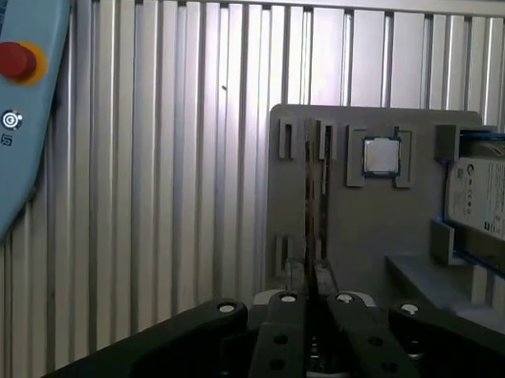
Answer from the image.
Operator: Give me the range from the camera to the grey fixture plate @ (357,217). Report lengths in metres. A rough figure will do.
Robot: 0.36 m
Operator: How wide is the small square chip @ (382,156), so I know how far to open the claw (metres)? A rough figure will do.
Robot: 0.03 m
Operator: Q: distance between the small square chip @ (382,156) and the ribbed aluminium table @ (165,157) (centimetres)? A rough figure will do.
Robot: 20 cm
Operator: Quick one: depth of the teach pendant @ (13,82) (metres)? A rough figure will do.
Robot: 0.32 m
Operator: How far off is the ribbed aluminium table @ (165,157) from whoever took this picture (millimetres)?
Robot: 359 mm
